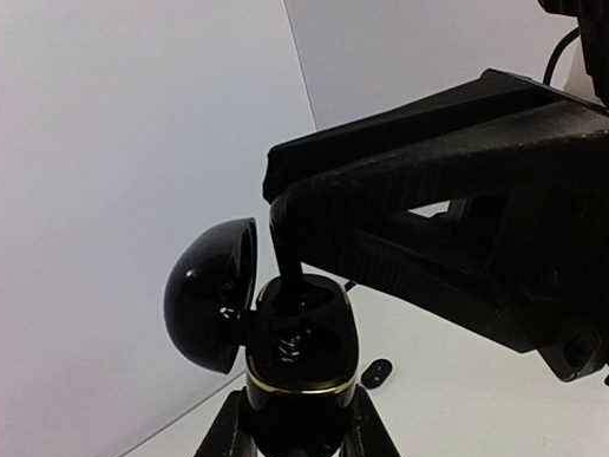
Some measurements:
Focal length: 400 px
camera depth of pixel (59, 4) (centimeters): 48.8
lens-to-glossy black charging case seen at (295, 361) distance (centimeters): 7.5
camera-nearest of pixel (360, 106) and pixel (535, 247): pixel (535, 247)
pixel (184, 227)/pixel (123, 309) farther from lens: pixel (184, 227)
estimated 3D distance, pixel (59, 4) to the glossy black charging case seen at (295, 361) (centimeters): 68.4
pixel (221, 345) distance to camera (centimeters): 7.9
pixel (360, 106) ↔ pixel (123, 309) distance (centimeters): 66.1
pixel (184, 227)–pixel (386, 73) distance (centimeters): 53.2
